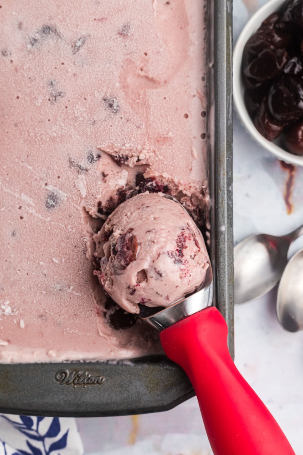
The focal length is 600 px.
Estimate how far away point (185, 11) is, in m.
0.262
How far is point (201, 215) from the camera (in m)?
0.263
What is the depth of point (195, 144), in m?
0.260
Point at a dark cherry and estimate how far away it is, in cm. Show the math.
Pixel: (266, 64)
Edges: (246, 76), (286, 52)
Apparent size = √((286 - 246)² + (76 - 52)²) = 47 px
Actual size ≈ 2.1 cm
Depth = focal length × actual size / apparent size = 600 × 2.1 / 47 = 26.8 cm
